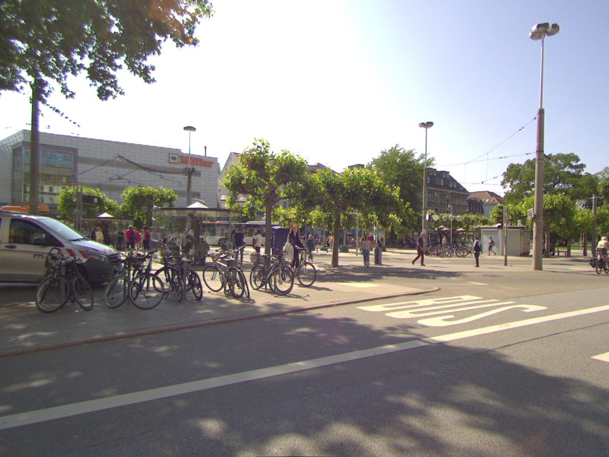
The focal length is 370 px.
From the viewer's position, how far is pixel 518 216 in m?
40.4

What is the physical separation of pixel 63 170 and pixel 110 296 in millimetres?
56755

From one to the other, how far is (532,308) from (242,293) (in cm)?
653

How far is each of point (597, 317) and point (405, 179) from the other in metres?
51.5

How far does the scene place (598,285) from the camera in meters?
12.6

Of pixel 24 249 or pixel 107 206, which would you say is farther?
pixel 107 206

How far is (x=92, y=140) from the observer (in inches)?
2232

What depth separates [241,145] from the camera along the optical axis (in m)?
16.9

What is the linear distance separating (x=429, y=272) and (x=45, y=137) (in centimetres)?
5791

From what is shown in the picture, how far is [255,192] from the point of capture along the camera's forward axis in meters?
18.2

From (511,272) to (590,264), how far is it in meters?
5.13

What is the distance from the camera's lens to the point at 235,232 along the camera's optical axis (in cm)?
1891

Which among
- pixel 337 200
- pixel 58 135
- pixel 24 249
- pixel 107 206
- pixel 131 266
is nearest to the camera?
pixel 131 266

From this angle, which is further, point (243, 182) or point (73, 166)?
point (73, 166)

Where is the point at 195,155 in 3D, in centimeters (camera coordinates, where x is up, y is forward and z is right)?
(1253, 6695, -1953)

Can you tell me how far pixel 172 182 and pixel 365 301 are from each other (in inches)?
2416

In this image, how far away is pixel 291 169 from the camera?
1706 centimetres

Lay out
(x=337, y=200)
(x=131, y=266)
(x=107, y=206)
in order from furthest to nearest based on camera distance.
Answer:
(x=107, y=206), (x=337, y=200), (x=131, y=266)

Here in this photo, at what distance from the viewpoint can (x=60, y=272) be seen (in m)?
7.04

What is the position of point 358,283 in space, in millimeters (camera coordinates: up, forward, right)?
(-1628, 11466, 1644)

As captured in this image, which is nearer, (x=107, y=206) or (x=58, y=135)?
(x=107, y=206)

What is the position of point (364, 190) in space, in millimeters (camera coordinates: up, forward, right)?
(1802, 18544, 2930)

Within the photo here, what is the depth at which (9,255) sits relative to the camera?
8.74m
